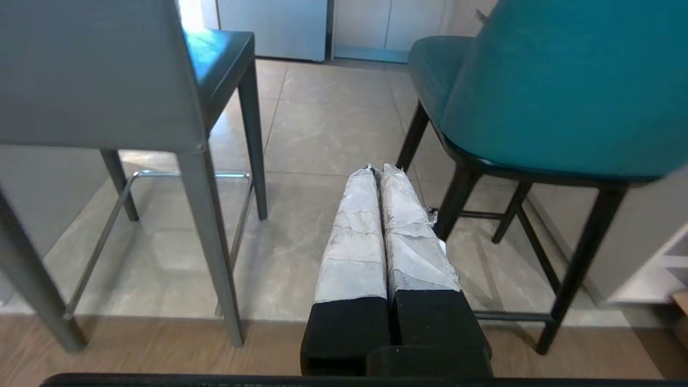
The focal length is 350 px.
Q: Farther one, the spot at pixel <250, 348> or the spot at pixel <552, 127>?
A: spot at pixel <250, 348>
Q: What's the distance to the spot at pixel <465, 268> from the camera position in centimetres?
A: 104.9
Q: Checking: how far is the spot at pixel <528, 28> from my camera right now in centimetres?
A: 36.0
